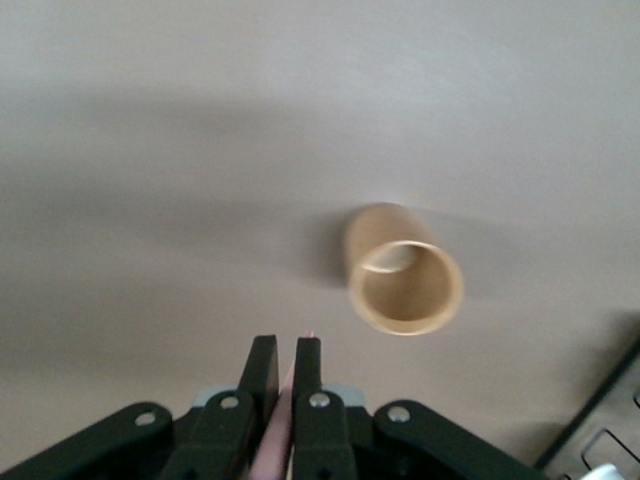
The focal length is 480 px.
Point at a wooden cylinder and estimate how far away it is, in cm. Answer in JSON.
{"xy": [401, 278], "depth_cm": 44.5}
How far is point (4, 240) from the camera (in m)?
0.490
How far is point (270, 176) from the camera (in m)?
0.476
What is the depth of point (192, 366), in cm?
52.0
